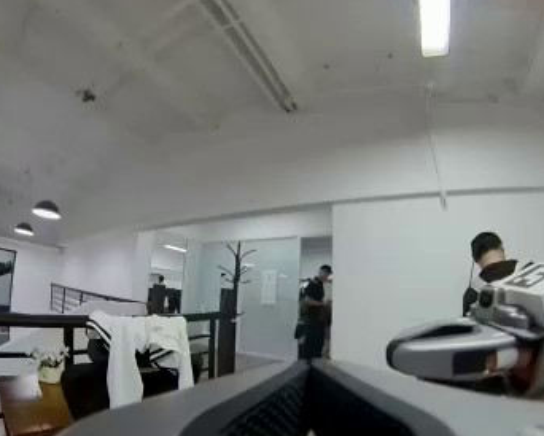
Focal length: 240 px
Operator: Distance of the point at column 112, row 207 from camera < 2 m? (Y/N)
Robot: N
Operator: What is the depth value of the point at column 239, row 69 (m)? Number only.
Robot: 2.70
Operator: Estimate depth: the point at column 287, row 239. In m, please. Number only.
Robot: 4.92
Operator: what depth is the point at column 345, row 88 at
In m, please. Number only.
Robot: 2.62
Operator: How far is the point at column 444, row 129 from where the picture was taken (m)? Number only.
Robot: 2.07
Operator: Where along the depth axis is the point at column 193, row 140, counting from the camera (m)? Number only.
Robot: 3.82
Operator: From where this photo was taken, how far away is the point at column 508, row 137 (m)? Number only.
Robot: 1.72
